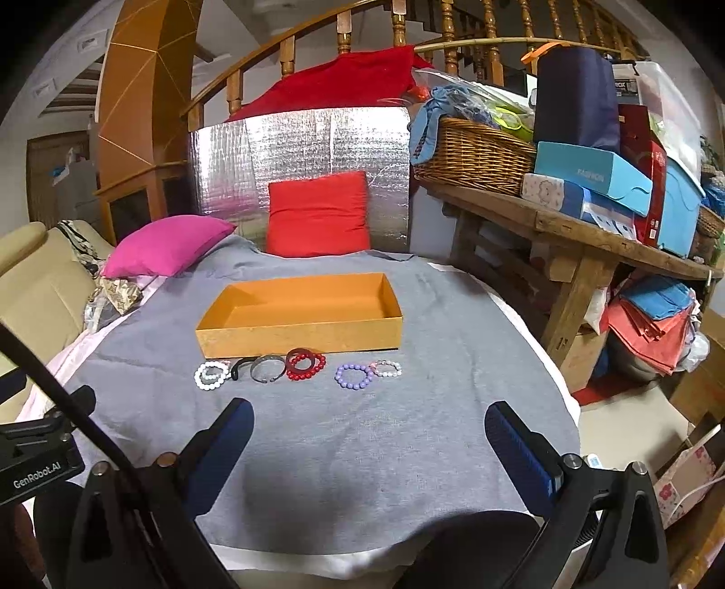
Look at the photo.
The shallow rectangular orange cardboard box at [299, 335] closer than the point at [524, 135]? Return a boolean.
true

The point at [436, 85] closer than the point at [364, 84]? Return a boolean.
true

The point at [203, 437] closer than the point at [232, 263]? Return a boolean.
true

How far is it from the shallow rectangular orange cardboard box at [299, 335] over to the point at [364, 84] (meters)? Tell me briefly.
About 1.060 metres.

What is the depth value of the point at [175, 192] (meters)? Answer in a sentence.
The depth is 0.933 metres.

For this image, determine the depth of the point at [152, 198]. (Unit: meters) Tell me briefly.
Roughly 0.812 metres.

